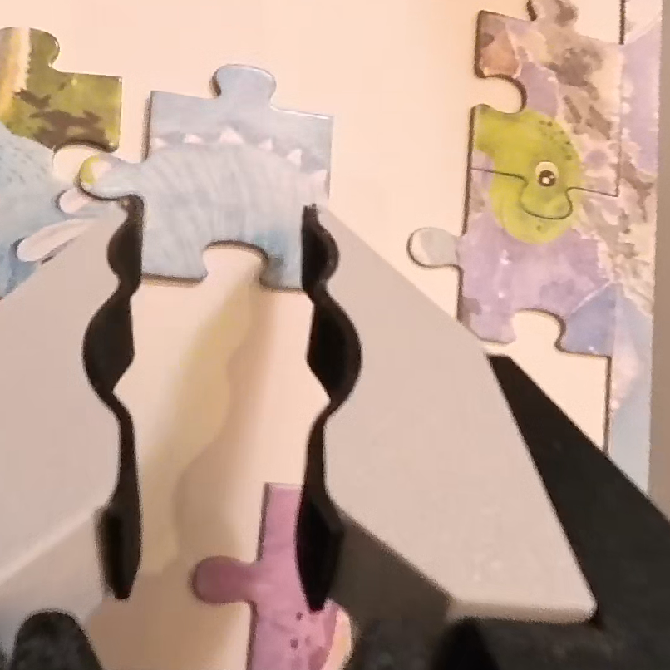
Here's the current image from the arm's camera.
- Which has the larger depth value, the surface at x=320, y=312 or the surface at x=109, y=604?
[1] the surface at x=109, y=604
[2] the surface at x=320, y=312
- [1]
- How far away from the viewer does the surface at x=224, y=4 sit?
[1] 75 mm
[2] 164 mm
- [2]
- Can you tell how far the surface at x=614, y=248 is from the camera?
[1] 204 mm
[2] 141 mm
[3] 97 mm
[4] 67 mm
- [1]
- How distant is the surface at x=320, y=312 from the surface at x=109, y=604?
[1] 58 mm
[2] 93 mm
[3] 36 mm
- [2]
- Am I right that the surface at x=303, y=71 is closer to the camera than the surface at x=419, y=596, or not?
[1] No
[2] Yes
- [1]
